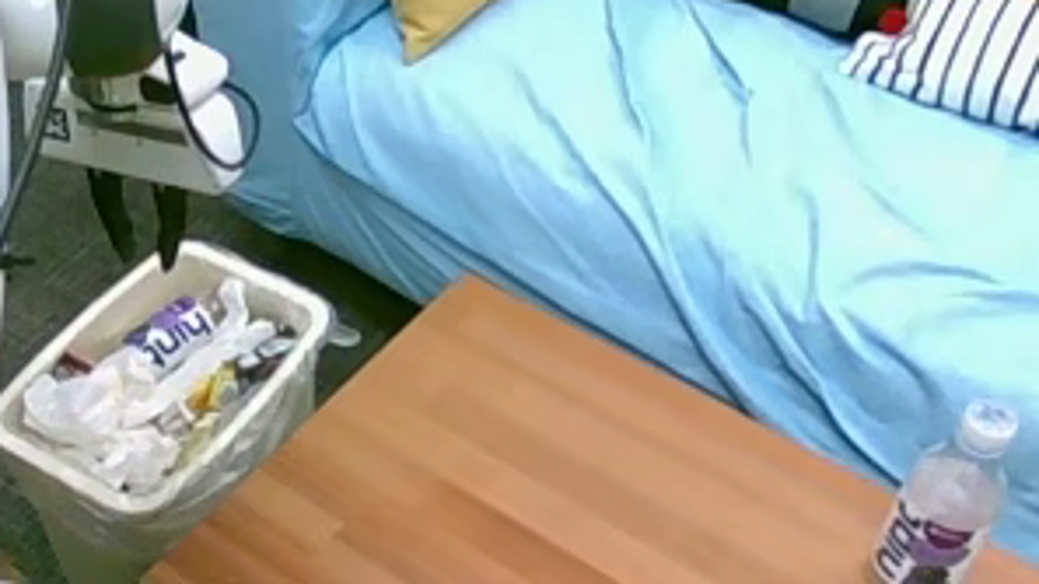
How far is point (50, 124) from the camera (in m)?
1.158
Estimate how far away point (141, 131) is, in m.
1.114
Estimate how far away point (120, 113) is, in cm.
109.8
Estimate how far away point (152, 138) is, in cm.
111.3
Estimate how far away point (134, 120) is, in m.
1.112
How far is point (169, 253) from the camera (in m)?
1.189
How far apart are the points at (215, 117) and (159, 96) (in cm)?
4.8
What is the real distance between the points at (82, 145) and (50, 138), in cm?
3.4
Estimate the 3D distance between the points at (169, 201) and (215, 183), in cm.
6.5
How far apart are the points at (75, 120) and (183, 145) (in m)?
0.110
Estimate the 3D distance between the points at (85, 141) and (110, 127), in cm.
3.2
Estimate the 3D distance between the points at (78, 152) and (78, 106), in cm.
4.4
